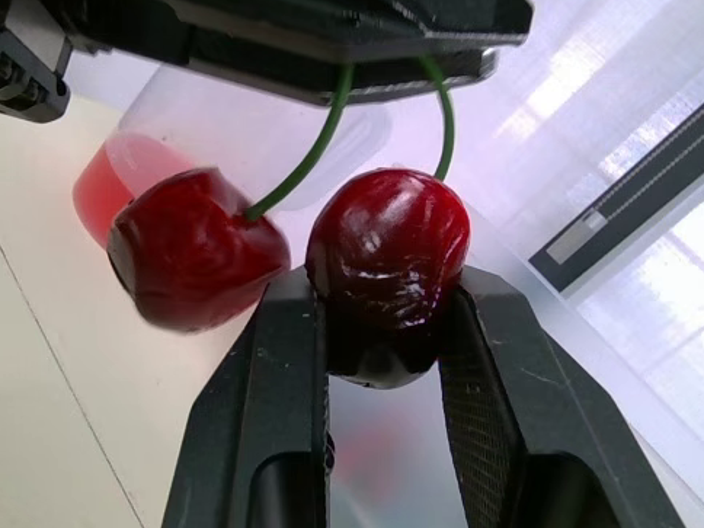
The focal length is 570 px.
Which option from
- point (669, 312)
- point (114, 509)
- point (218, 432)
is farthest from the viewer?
point (669, 312)

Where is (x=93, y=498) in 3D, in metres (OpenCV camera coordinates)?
(-0.140, 0.127, 0.307)

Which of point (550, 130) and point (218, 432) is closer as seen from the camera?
point (218, 432)

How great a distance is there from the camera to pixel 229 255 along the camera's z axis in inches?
3.67

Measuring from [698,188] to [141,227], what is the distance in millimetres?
722

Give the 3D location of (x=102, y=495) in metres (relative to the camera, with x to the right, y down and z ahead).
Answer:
(-0.137, 0.127, 0.312)

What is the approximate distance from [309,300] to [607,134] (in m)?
0.727

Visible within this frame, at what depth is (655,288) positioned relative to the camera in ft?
2.263

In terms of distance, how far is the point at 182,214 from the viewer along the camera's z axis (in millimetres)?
92

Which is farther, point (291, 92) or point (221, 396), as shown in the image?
point (291, 92)

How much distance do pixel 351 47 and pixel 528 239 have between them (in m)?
0.707

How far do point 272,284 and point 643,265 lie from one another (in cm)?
70.5

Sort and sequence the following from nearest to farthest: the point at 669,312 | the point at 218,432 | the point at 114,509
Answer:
the point at 218,432 → the point at 114,509 → the point at 669,312

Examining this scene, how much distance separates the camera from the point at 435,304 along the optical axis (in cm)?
8.2

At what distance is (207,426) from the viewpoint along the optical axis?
0.063m

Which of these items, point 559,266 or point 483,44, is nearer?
point 483,44

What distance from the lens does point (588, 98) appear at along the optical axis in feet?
2.351

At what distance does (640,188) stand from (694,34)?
0.638ft

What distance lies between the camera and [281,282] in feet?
0.293

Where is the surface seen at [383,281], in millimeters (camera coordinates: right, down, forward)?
(4, 2, 80)

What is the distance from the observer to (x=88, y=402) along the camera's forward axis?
35.1cm

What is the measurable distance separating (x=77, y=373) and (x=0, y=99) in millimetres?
309

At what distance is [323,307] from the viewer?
0.082 meters
